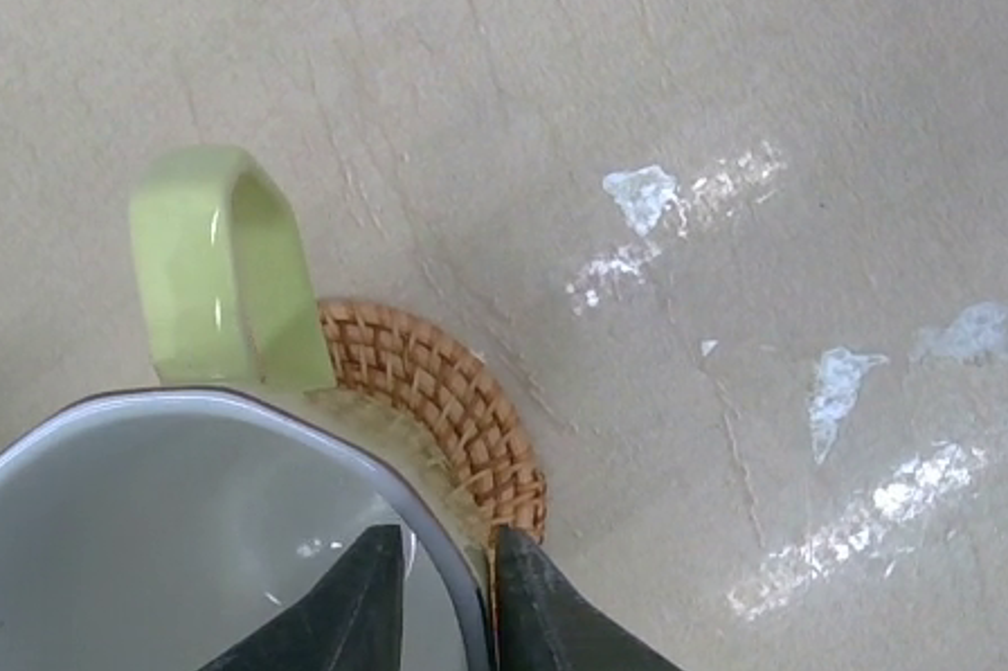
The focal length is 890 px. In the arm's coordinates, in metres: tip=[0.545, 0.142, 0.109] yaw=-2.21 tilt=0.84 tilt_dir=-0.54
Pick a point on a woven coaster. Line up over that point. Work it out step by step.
Woven coaster: pixel (394, 359)
Going straight down, the gripper lands at: (483, 497)
Error right in the image ≈ -0.023 m
Error up in the image ≈ 0.035 m
Image right, in the arm's axes = (cos(yaw), sin(yaw)) = (cos(-2.21), sin(-2.21)) = (-0.597, -0.803)
Image up, in the arm's axes = (-sin(yaw), cos(yaw)) = (0.803, -0.597)
Move = error right × image right + error up × image up = -0.023 × (-0.597, -0.803) + 0.035 × (0.803, -0.597) = (0.042, -0.002) m
New position = tip + move = (0.545, 0.142) + (0.042, -0.002) = (0.587, 0.140) m
Distance to move = √(0.042² + (-0.002)²) = 0.042 m
Lined up before the move (within 0.02 m)? 0.042 ≥ 0.02, so no
